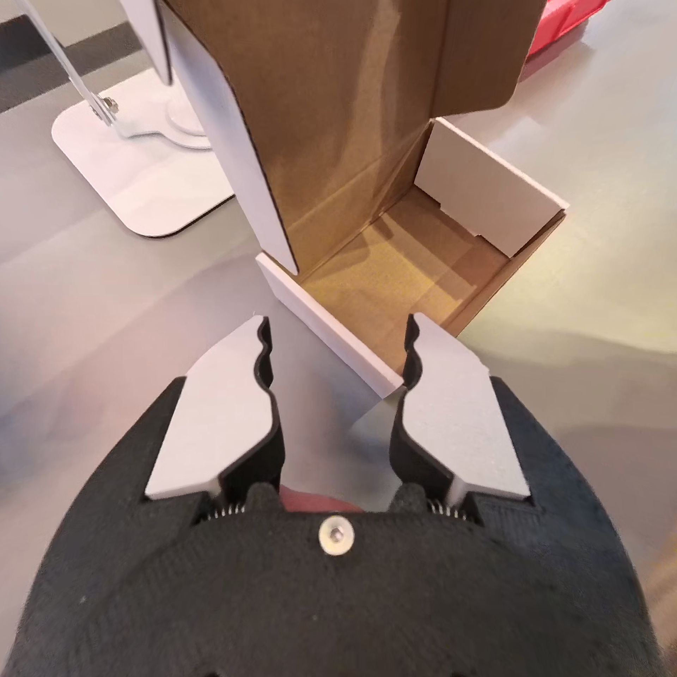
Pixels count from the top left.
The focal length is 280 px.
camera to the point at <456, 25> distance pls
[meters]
0.136 m
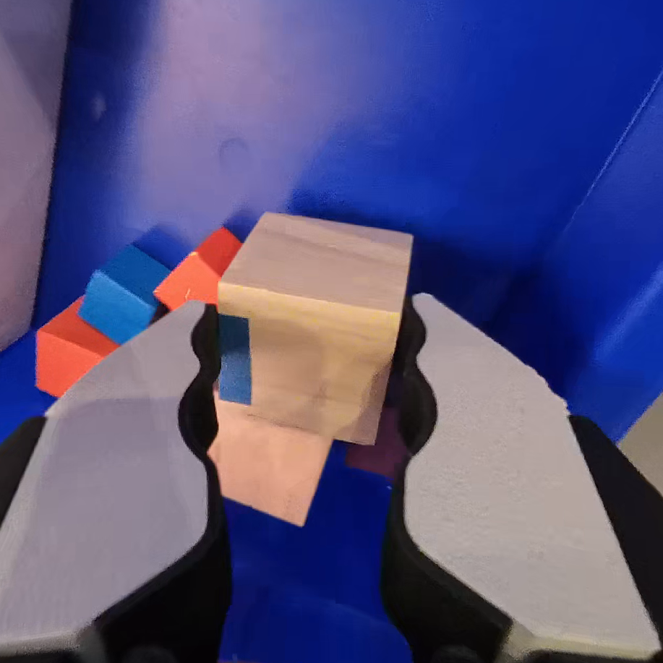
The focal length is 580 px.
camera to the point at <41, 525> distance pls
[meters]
0.071 m
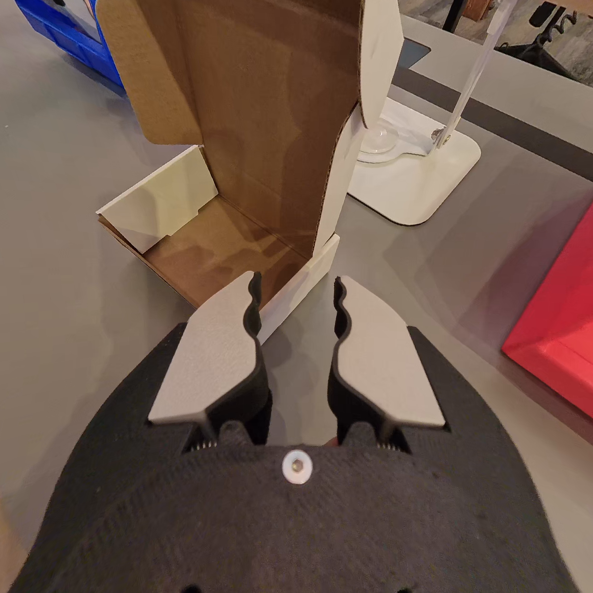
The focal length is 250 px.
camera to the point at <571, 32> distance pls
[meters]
1.765 m
